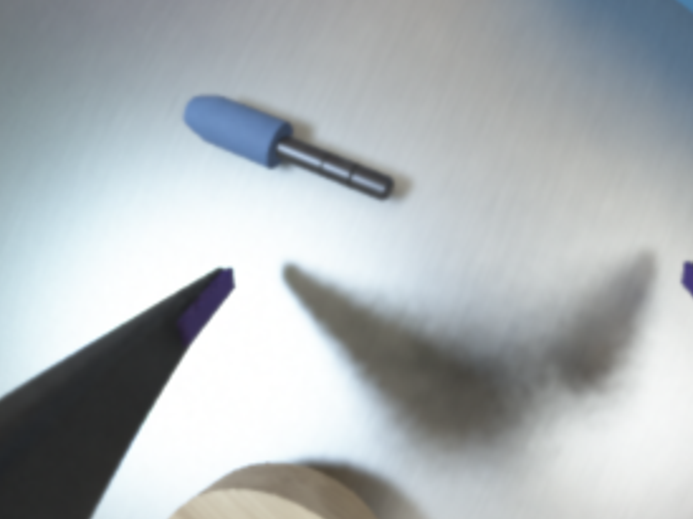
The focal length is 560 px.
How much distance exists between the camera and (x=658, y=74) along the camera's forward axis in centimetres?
12.4

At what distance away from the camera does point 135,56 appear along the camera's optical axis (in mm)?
155

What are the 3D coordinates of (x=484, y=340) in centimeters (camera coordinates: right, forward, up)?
(3.2, 13.0, -1.9)

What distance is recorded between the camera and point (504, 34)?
13.3 cm

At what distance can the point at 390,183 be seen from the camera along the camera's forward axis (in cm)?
12.8

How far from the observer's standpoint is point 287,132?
13.7 centimetres

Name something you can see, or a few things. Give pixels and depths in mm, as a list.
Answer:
- plug (276, 143): 134 mm

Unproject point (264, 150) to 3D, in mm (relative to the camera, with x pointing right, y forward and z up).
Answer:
(-20, 132, 25)

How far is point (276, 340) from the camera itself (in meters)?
0.141

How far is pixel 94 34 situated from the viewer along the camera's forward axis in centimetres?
15.9

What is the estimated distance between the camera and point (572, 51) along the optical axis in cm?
12.9
